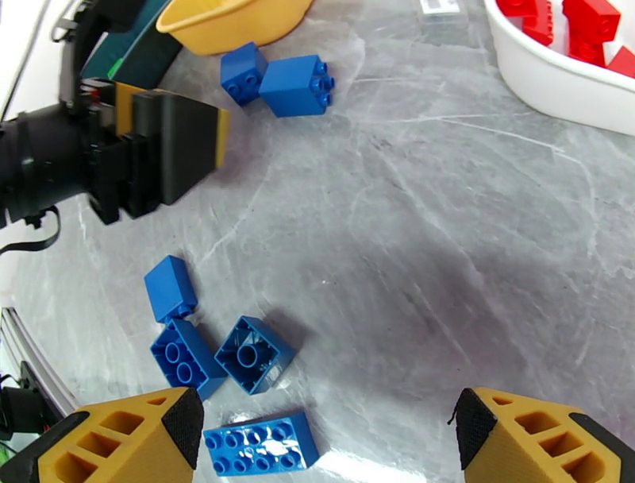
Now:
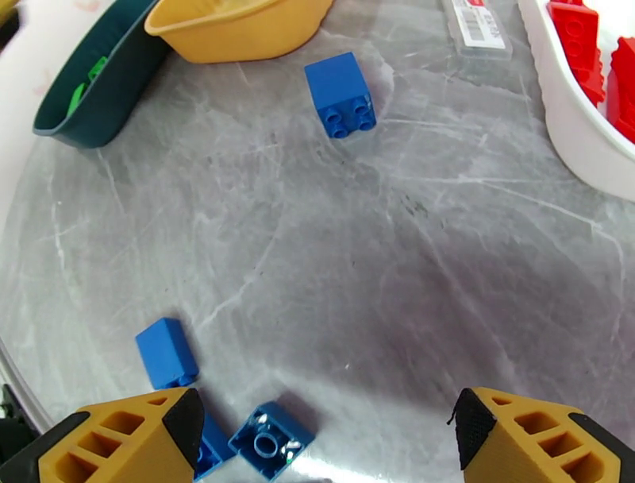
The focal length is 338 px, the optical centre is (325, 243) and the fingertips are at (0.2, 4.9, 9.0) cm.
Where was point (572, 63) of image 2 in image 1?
[514, 12]
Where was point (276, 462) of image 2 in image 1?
[256, 374]
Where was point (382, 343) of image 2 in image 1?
[354, 258]
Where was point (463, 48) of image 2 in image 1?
[422, 16]
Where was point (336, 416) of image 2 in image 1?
[315, 331]
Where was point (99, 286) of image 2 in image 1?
[116, 246]
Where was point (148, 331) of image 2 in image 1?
[155, 270]
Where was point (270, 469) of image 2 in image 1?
[250, 381]
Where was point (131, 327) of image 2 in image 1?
[142, 275]
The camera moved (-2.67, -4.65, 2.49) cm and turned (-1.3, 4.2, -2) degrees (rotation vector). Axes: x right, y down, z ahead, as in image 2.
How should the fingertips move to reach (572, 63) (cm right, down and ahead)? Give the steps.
Same point in image 1: (514, 12)
Lens distortion: too large to triangulate
Depth ≈ 13.3 cm
Right of the camera ≈ 15.1 cm
Down from the camera ≈ -11.0 cm
From the fingertips = (right, down, depth) − fingertips = (15.1, -11.0, 13.3) − (0.2, 4.9, 9.0) = (14.9, -15.9, 4.3) cm
Would the fingertips close on that exact spot? no
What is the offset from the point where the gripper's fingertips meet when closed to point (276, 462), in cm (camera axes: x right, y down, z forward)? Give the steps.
Same point in image 1: (256, 374)
Lens distortion: too large to triangulate
Depth ≈ 14.4 cm
Right of the camera ≈ -2.5 cm
Down from the camera ≈ 11.3 cm
From the fingertips = (right, down, depth) − fingertips = (-2.5, 11.3, 14.4) − (0.2, 4.9, 9.0) = (-2.7, 6.4, 5.4) cm
Would the fingertips close on that exact spot? no
